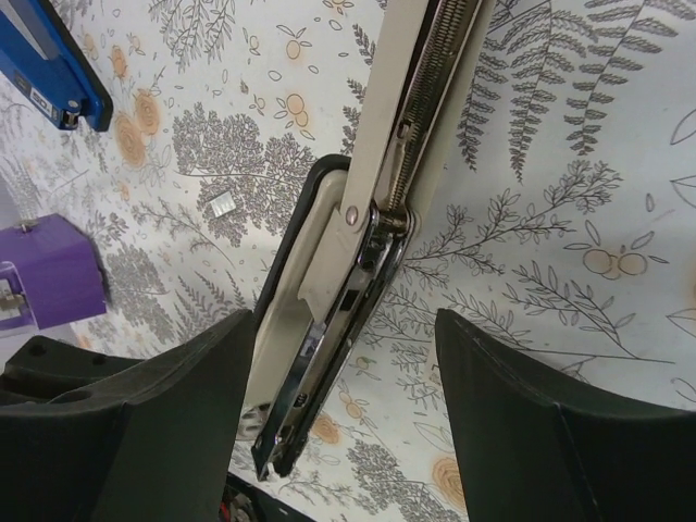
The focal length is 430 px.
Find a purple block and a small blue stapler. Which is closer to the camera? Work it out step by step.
Purple block: pixel (49, 265), depth ≈ 40.9 cm
Small blue stapler: pixel (41, 60), depth ≈ 30.0 cm
Compare the depths: 30.0 < 40.9
Closer: small blue stapler
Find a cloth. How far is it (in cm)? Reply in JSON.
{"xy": [555, 241], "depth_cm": 15.7}
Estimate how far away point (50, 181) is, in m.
0.452
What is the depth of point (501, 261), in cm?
17.3
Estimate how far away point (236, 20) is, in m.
0.211
